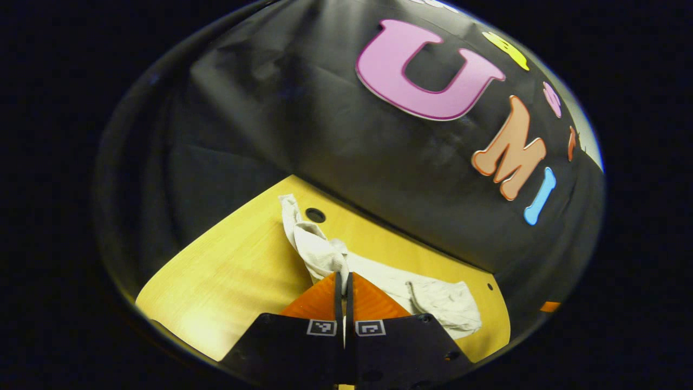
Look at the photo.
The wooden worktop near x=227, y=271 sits 7.6 in from the camera.
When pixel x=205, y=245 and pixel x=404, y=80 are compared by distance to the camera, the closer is pixel x=205, y=245.
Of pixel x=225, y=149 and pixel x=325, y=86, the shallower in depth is pixel x=325, y=86.
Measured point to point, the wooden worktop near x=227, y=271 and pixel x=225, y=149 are 14.4 in apart.
